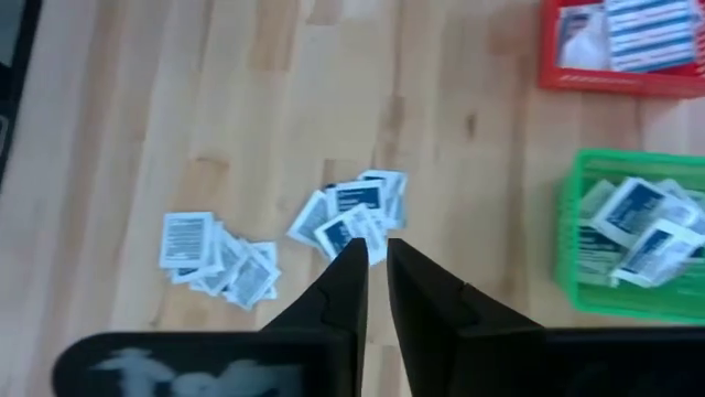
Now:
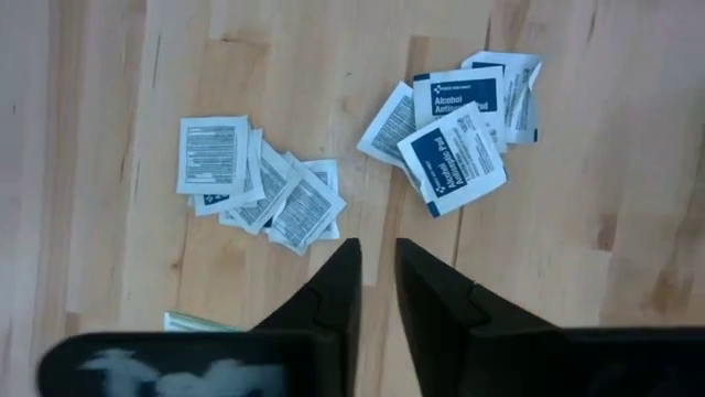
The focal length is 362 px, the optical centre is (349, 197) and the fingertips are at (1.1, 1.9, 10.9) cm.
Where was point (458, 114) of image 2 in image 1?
[354, 210]
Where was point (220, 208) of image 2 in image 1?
[191, 278]
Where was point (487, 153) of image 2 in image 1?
[375, 236]
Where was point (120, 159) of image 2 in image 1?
[116, 243]
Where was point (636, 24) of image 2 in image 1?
[461, 154]
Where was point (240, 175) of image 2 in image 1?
[206, 254]
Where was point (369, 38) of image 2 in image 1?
[297, 160]
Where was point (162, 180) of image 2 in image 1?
[147, 258]
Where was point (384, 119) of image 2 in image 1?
[307, 214]
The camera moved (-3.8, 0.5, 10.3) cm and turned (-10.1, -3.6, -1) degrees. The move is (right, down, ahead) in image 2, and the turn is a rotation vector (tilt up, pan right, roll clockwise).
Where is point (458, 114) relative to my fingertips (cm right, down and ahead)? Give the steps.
In image 1: (354, 210)
Lens distortion: small
With the camera's turn undone = (354, 210) rotated by (10.1, 3.6, 1) degrees = (377, 146)
Shift in x = 377 - 458 = -81 px
Pixels from centre = 377 - 349 = 28 px
Depth = (focal length * move right - pixels from centre * move ahead) / shift = (362 * (-3.8) - 28 * 10.3) / (-81) = (-1375.6 - 288.4) / (-81) = -1664 / (-81) = 20.5 cm
Right of the camera = (x - centre x) * depth / focal length = (458 - 349) * 20.5 / 362 = 6.2 cm
Down from the camera = (y - centre y) * depth / focal length = (114 - 197) * 20.5 / 362 = -4.7 cm
Offset = (right, down, depth) - fingertips = (6.2, -4.7, 20.5) - (1.1, 1.9, 10.9) = (5.1, -6.6, 9.6) cm
If I closed now, would that point be between the fingertips? no
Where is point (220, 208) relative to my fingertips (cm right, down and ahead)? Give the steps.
In image 1: (191, 278)
Lens distortion: small
With the camera's turn undone = (191, 278) rotated by (10.1, 3.6, 1) degrees = (220, 209)
Shift in y = 209 - 208 = 1 px, too small to triangulate
Estimated depth: about 23.0 cm
Right of the camera = (x - centre x) * depth / focal length = (220 - 349) * 23.0 / 362 = -8.2 cm
Down from the camera = (y - centre y) * depth / focal length = (208 - 197) * 23.0 / 362 = 0.7 cm
Offset = (right, down, depth) - fingertips = (-8.2, 0.7, 23.0) - (1.1, 1.9, 10.9) = (-9.3, -1.2, 12.1) cm
If I closed now, would that point be between the fingertips? no
